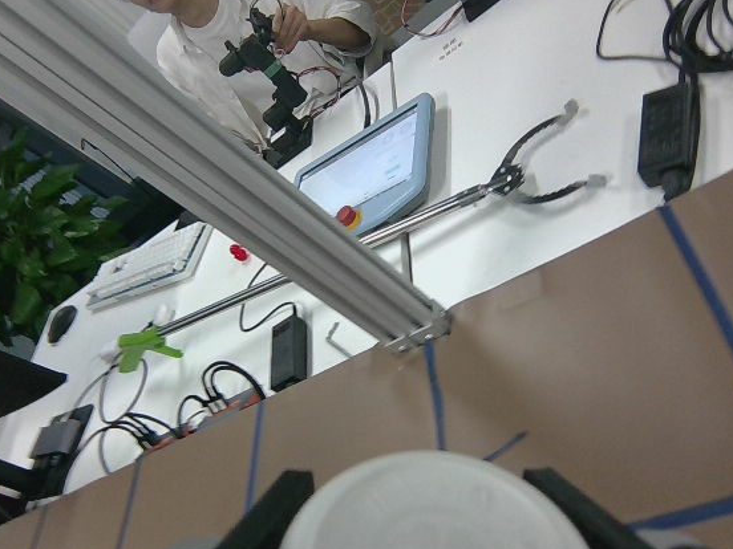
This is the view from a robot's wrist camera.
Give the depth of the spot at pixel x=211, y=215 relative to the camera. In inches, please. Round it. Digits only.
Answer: 18
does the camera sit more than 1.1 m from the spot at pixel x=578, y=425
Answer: No
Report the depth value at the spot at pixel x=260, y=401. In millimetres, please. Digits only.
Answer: 741
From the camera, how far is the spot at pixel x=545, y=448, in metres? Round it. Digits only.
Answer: 0.48
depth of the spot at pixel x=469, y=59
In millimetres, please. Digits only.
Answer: 968
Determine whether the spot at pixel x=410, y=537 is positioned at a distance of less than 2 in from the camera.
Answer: No
